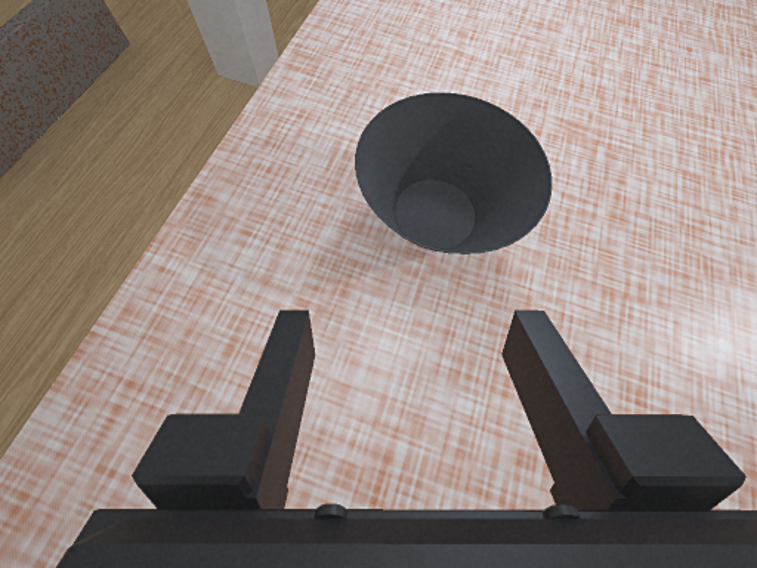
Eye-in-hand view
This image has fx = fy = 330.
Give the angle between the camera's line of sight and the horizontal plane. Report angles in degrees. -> 69 degrees.
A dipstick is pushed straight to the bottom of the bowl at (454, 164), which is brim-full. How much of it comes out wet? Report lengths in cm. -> 7.6 centimeters.
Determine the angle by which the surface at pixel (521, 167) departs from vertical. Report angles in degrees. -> 28 degrees.
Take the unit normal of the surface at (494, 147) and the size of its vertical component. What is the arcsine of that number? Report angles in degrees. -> 29 degrees.
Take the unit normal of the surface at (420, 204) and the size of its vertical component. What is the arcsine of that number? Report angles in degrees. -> 90 degrees.
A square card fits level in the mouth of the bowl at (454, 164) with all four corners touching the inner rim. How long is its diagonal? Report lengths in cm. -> 17.2 centimeters.
